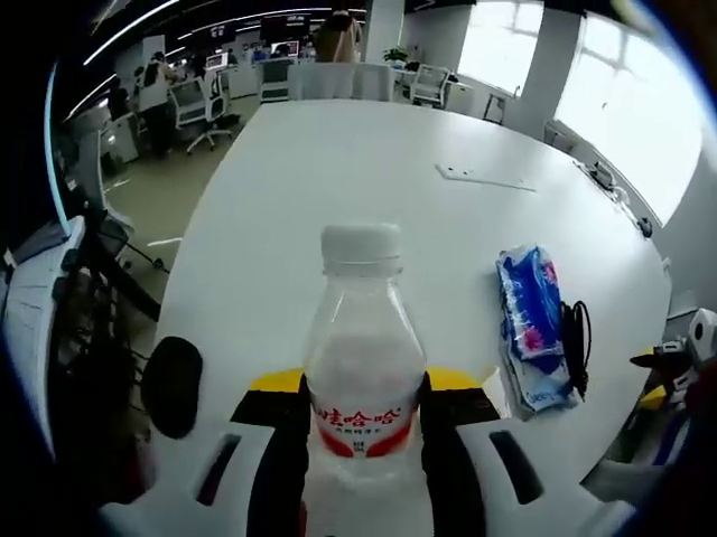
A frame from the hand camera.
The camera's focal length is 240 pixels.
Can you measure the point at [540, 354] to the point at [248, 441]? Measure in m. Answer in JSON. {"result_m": 0.266}
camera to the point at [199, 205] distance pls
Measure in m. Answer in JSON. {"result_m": 0.302}
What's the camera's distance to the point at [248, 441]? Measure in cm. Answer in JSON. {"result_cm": 5.1}
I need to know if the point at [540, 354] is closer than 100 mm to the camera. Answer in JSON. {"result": false}
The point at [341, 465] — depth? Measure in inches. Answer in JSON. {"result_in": 5.5}
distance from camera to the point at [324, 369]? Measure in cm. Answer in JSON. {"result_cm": 8.1}
